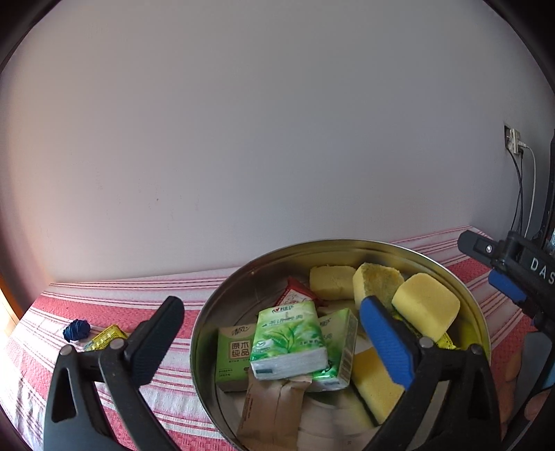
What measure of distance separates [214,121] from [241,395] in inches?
12.52

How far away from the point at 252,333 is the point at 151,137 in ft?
0.966

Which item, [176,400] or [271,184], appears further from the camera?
[271,184]

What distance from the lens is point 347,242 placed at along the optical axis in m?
0.252

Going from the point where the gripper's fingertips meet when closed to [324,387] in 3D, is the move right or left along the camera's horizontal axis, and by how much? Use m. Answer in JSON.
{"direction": "right", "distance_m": 0.038}

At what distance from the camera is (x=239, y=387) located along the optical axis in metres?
0.142

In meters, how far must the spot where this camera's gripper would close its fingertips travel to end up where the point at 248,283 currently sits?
0.100

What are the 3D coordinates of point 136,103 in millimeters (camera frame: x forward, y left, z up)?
(227, 203, 200)

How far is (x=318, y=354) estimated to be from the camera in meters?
0.115

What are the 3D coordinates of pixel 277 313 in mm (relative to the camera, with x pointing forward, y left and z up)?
(160, -4, -61)

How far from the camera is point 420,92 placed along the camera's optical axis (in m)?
0.236

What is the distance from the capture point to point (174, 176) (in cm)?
28.3

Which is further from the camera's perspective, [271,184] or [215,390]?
[271,184]

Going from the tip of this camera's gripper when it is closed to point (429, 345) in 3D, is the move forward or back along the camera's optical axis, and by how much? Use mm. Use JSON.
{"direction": "back", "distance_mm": 71}

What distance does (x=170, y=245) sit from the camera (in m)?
0.329

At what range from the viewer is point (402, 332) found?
69mm

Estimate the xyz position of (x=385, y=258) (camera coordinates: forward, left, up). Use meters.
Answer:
(0.233, -0.139, -0.027)

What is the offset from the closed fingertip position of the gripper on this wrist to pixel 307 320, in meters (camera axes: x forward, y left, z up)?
(0.013, -0.026, -0.025)

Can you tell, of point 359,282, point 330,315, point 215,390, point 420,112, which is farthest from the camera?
point 420,112

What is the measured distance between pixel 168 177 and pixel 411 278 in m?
0.340

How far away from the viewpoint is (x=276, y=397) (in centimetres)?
11.3

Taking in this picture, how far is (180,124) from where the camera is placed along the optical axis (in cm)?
25.2

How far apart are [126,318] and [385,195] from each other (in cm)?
45.1

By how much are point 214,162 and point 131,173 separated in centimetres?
14.0

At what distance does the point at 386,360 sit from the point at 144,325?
0.105 m

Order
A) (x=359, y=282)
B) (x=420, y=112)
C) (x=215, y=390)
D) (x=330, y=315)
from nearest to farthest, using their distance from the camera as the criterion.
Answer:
1. (x=215, y=390)
2. (x=330, y=315)
3. (x=359, y=282)
4. (x=420, y=112)
